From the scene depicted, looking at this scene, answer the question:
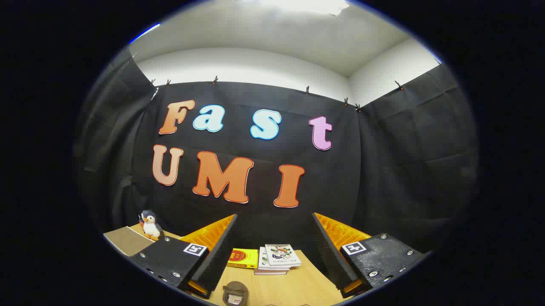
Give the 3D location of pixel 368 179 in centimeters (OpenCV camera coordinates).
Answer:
(63.1, 16.4, 81.0)

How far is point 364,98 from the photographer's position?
1287 mm

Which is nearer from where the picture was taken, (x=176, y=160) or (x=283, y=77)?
(x=176, y=160)

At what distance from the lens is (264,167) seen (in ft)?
2.752

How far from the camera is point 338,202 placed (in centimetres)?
84.4

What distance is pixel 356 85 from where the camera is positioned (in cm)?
142.0

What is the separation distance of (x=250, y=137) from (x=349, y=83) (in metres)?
1.744

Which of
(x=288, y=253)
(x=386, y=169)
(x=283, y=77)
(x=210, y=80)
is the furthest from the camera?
(x=283, y=77)

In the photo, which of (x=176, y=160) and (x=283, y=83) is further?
(x=283, y=83)

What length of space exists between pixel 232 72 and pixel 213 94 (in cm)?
54.5

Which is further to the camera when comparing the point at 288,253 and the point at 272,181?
the point at 272,181

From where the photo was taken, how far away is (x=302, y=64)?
1420 mm

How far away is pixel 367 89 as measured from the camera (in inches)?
48.26

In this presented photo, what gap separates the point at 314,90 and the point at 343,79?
72.2 centimetres

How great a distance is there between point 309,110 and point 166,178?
119.1 centimetres

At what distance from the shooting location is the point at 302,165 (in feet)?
2.856

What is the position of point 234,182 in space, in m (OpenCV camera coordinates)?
(-0.250, 0.162, 0.799)

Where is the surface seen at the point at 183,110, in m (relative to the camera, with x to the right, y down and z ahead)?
(-0.732, -0.430, 0.857)

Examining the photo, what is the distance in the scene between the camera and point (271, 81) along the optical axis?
124.3cm

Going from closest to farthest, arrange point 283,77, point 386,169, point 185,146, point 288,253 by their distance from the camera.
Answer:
point 288,253 < point 386,169 < point 185,146 < point 283,77

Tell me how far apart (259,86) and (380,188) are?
122.8 cm

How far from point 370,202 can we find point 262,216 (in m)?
0.714

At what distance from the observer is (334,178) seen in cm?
87.4
